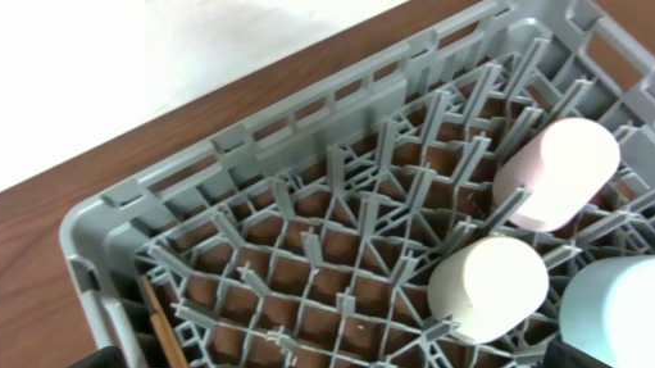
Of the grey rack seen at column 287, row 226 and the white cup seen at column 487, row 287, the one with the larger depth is the grey rack.
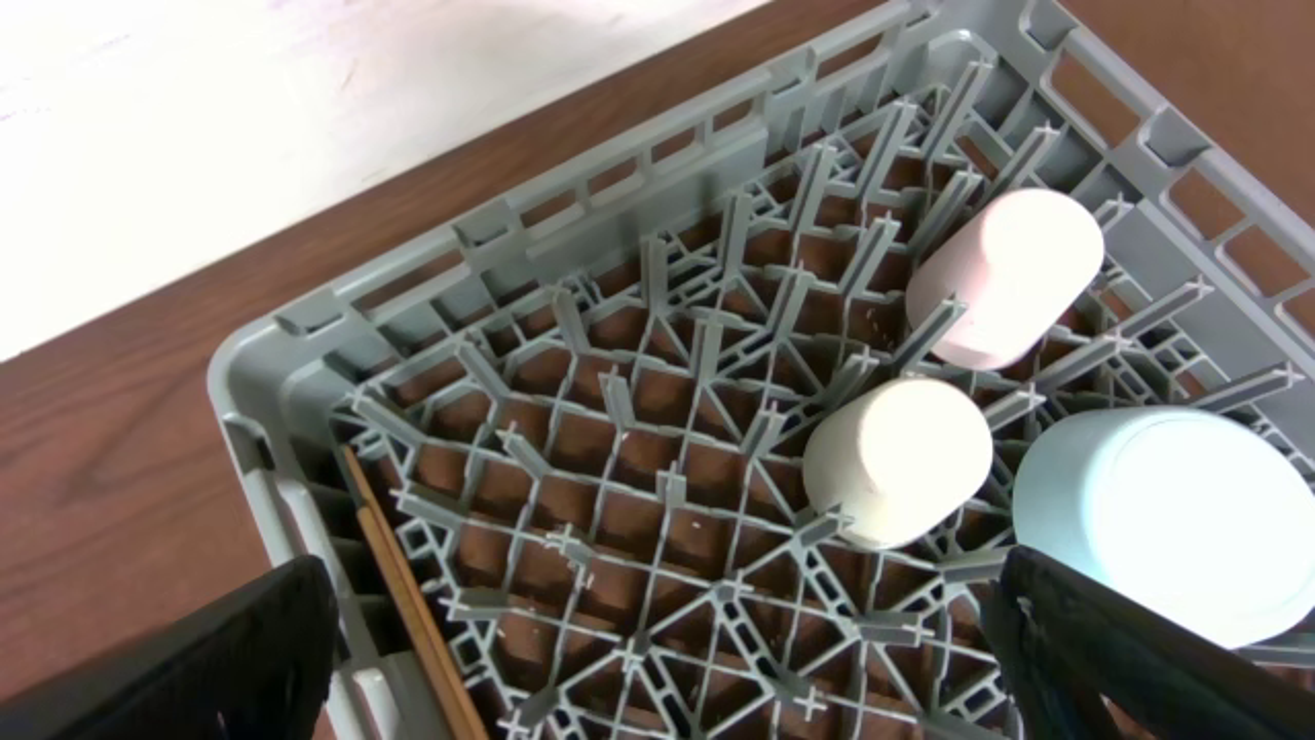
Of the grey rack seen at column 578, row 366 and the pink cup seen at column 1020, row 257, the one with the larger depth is the grey rack.
